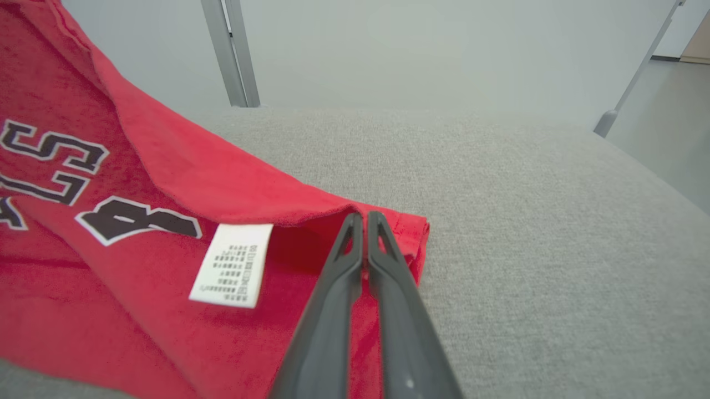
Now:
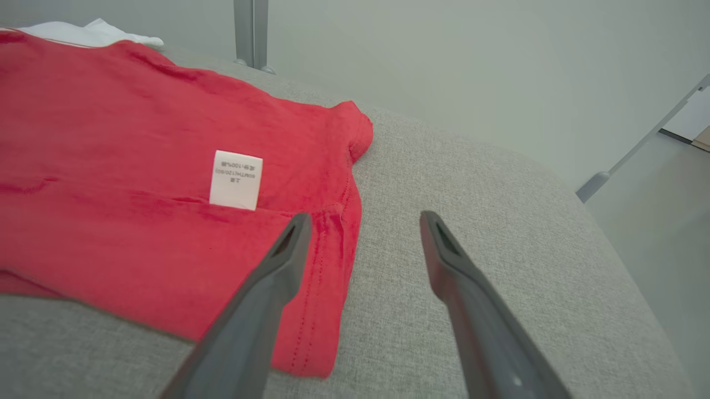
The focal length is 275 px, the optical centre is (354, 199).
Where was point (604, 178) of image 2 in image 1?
[613, 115]
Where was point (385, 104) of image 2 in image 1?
[382, 107]
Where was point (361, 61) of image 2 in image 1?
[348, 73]
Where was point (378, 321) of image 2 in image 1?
[485, 300]
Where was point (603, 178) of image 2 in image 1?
[612, 116]
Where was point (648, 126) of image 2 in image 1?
[641, 54]
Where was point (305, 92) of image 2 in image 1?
[318, 113]
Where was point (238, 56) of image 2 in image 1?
[232, 102]
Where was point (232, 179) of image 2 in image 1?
moved
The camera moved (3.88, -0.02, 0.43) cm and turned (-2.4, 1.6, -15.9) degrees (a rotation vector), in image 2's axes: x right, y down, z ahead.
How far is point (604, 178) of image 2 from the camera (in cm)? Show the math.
Same point in image 1: (613, 115)
Lens distortion: too large to triangulate
Estimated depth ≈ 72.1 cm
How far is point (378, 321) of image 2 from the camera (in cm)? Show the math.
Same point in image 1: (485, 300)
Lens distortion: small
Corrected for the turn = (485, 300) rotated by (2.4, -1.6, 15.9) degrees = (444, 316)
Shift in x = 444 − 378 = 66 px
Pixels from centre = 444 − 354 = 90 px
Depth = (focal length × move right − pixels from centre × move ahead) ÷ shift = (275 × 3.88 − 90 × 0.43) ÷ 66 = (1067 − 38.7) ÷ 66 = 1028.3 ÷ 66 = 15.6 cm
